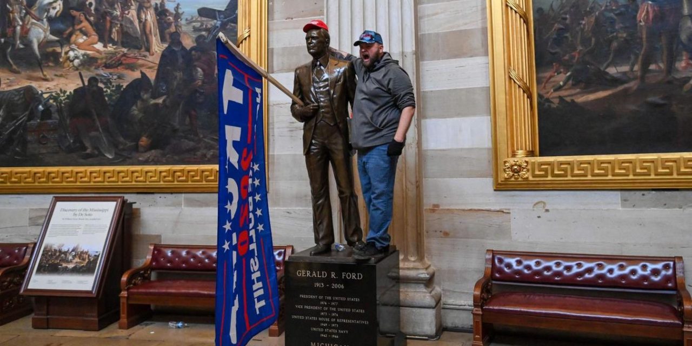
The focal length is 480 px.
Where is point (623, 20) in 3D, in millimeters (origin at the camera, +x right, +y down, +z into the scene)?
(2741, -1511, 4715)

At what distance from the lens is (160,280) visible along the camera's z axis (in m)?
5.50

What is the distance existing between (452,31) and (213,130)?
3109mm

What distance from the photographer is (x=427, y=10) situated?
5.35 meters

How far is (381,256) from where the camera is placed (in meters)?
3.77

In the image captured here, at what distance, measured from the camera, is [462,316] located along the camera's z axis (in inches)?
199

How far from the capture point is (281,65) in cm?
575

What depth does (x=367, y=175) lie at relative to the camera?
12.9 ft

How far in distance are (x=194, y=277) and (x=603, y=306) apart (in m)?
4.45

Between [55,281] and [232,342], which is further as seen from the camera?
[55,281]

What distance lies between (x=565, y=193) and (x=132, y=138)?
5220mm

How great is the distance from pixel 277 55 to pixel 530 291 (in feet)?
12.8

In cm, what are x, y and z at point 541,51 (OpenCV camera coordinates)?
(205, -128, 500)

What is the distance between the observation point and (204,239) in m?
5.94

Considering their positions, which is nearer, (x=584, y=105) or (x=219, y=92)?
(x=219, y=92)

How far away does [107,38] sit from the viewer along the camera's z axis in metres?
6.32

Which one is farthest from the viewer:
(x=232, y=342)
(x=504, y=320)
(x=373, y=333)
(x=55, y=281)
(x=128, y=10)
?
(x=128, y=10)

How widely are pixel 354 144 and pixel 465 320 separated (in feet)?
8.09

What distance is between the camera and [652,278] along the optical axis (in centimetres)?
431

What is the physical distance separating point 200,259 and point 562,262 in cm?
397

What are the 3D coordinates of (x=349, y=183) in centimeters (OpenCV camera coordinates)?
(3, 8, 403)

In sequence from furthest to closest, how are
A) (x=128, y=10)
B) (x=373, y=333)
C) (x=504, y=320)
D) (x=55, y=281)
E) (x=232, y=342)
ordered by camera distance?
(x=128, y=10) > (x=55, y=281) > (x=504, y=320) > (x=373, y=333) > (x=232, y=342)
